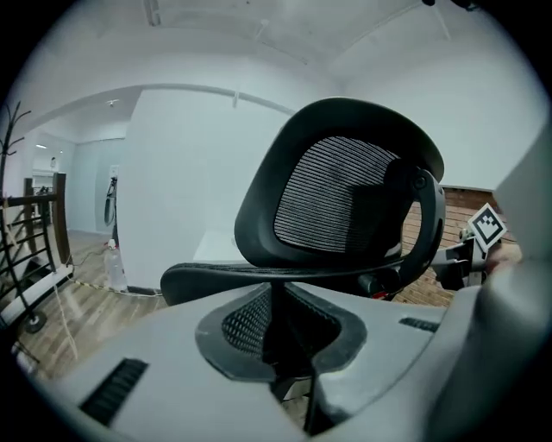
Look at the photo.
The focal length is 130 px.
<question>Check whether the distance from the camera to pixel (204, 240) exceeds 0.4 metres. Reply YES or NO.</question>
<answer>YES</answer>
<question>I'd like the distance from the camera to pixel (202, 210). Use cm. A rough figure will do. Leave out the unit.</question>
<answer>111</answer>
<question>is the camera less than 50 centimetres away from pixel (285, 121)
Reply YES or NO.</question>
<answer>NO</answer>
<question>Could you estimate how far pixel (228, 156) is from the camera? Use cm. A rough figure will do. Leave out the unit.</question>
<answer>111</answer>
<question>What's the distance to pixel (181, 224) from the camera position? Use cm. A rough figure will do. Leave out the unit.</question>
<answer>105</answer>
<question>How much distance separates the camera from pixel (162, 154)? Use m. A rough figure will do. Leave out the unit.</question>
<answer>0.87</answer>
